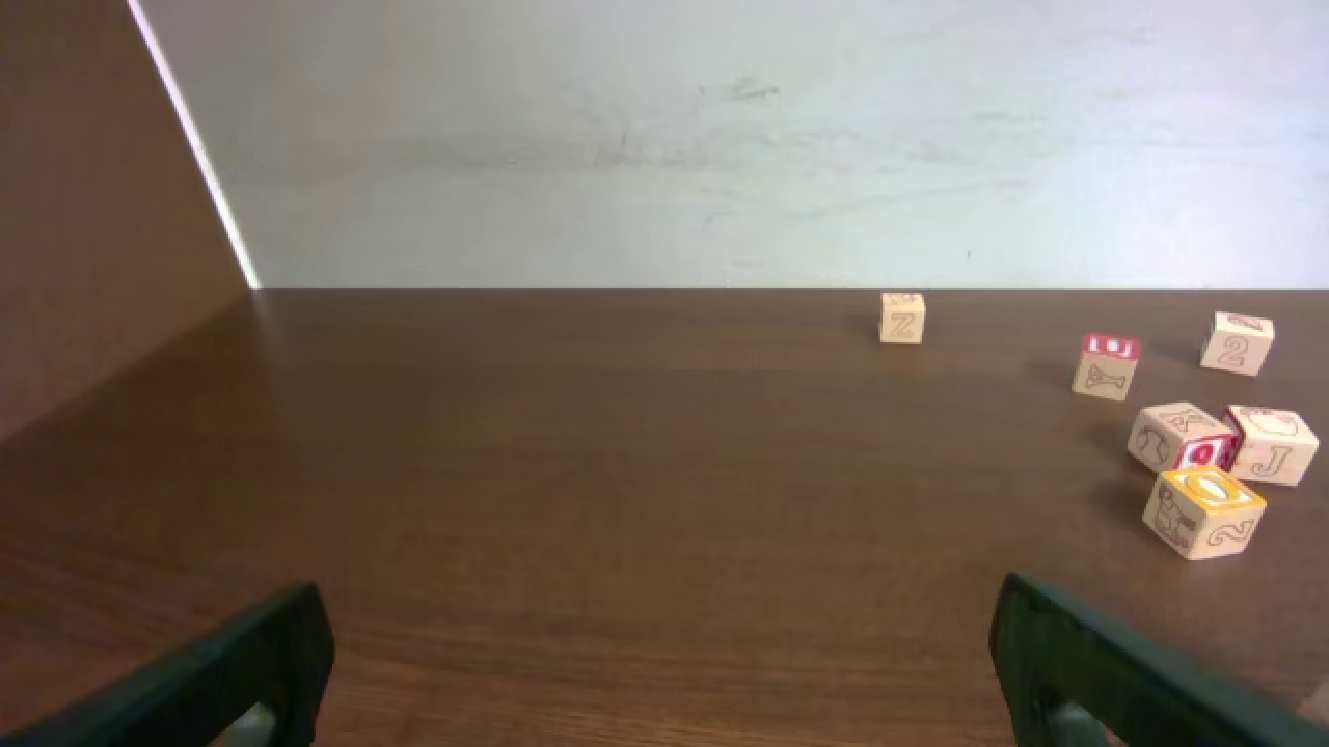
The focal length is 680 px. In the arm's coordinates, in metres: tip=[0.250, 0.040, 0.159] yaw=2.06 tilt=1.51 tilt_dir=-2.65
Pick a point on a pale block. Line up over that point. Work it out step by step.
Pale block: at (1201, 511)
Where the gripper would land: below the image
Gap right in the image: about 0.235 m
Gap up in the image: about 0.166 m
Image right, in the arm's axes = (cos(yaw), sin(yaw)) = (cos(2.06), sin(2.06)) = (-0.470, 0.883)
Image up, in the arm's axes = (-sin(yaw), cos(yaw)) = (-0.883, -0.470)
Move = gap right * image right + gap up * image up = 0.235 * (-0.470, 0.883) + 0.166 * (-0.883, -0.470) = (-0.257, 0.129) m
New position = tip + move = (0.250, 0.040) + (-0.257, 0.129) = (-0.007, 0.169) m
Length of the move = sqrt((-0.257)^2 + 0.129^2) = 0.288 m
Already lined up (within 0.02 m)? 0.288 >= 0.02, so no
